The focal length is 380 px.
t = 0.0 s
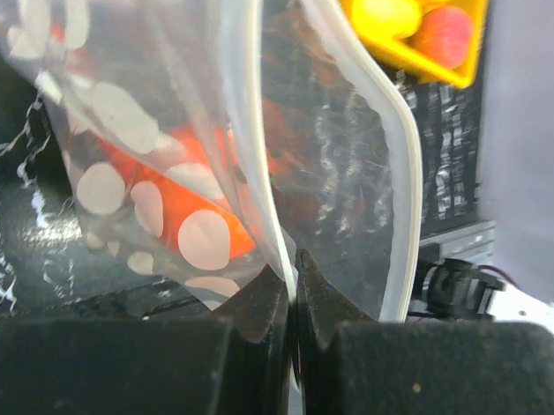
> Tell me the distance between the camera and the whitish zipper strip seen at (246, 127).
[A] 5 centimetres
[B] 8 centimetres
B
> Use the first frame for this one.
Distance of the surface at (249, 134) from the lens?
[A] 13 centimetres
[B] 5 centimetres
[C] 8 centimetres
C
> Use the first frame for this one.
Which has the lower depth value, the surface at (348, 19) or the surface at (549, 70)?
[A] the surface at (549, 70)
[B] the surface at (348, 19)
B
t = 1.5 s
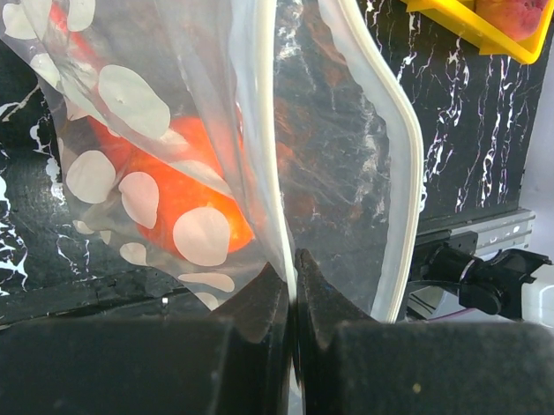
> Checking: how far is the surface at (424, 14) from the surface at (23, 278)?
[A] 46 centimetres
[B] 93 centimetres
A
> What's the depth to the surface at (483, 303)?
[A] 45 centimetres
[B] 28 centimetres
A
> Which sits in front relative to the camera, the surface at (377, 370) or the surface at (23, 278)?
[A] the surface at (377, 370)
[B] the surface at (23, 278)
A
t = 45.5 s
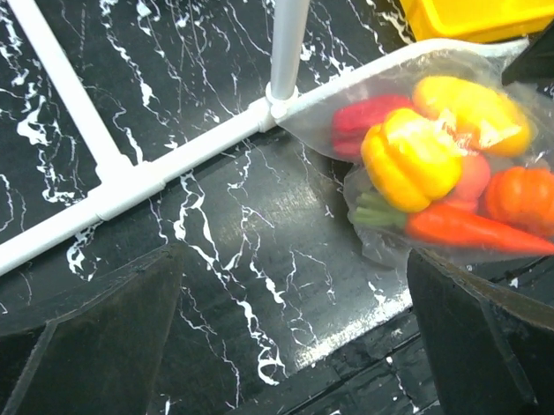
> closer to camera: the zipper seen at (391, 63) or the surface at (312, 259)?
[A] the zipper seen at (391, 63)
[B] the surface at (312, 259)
A
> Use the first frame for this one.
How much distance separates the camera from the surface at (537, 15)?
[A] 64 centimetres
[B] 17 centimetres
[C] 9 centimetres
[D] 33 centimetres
A
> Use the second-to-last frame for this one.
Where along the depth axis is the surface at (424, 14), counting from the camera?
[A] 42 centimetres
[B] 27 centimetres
A
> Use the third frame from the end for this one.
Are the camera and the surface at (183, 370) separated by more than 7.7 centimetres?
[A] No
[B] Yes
A
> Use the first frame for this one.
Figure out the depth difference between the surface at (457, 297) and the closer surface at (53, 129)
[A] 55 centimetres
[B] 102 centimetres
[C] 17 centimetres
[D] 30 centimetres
C
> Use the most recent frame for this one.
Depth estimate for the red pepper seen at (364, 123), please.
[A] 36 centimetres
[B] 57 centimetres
A
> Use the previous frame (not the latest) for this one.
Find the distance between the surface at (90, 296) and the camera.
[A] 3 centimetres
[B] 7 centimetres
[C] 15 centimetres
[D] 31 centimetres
D
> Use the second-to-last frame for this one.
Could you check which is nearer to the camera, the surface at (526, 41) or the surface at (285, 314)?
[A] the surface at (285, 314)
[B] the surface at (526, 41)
A
